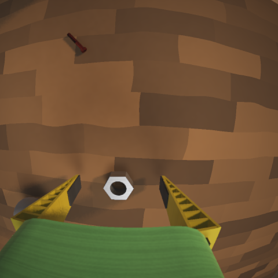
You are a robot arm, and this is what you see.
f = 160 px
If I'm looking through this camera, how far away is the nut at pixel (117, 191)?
6.3 inches

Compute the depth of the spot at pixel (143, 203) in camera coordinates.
6.7 inches

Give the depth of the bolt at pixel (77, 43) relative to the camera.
5.1 inches

